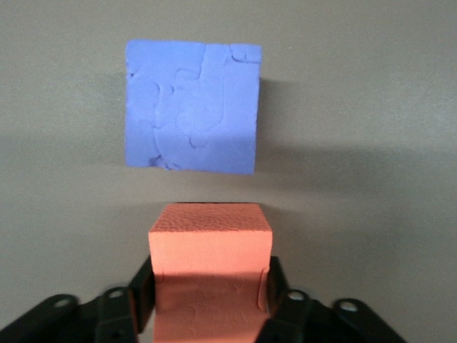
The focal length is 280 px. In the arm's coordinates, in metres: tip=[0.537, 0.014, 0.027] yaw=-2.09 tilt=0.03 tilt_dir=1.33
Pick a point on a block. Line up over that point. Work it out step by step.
Block: pixel (193, 91)
Going straight down, the gripper lands at: (213, 279)
Gap right in the picture ~ -0.005 m
Gap up in the picture ~ 0.103 m
Picture right, in the arm's axes = (cos(yaw), sin(yaw)) = (cos(-2.09), sin(-2.09)) = (-0.496, -0.868)
Picture up, in the arm's axes = (-sin(yaw), cos(yaw)) = (0.868, -0.496)
Move = gap right * picture right + gap up * picture up = -0.005 * (-0.496, -0.868) + 0.103 * (0.868, -0.496) = (0.092, -0.047) m
New position = tip + move = (0.537, 0.014) + (0.092, -0.047) = (0.629, -0.033) m
Length of the move = sqrt(0.092**2 + (-0.047)**2) = 0.103 m
Lined up before moving (within 0.02 m)? 0.103 >= 0.02, so no
